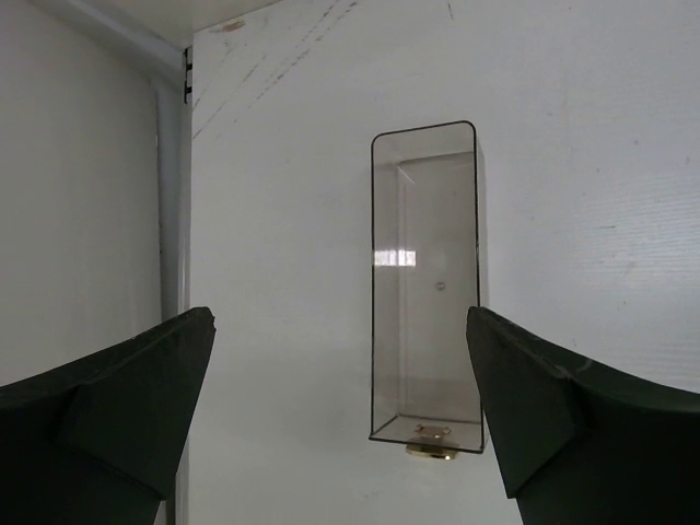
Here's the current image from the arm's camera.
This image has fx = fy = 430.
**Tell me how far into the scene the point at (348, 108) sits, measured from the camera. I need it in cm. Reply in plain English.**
Seen from the camera, the point at (348, 108) lies at a depth of 40.5 cm.

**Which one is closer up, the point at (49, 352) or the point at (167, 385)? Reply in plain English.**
Comparing how far the point at (49, 352) and the point at (167, 385) are from the camera, the nearer is the point at (167, 385).

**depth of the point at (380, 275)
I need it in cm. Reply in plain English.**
Looking through the camera, the point at (380, 275) is about 37.9 cm away.

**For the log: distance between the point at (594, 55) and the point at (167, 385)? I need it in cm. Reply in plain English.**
A string stretched from the point at (594, 55) to the point at (167, 385) would measure 37.1 cm.

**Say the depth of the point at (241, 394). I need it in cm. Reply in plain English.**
Looking through the camera, the point at (241, 394) is about 42.7 cm away.

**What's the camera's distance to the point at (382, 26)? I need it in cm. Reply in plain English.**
The distance from the camera to the point at (382, 26) is 39.8 cm.

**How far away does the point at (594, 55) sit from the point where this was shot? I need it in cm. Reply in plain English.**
The point at (594, 55) sits 32.5 cm from the camera.

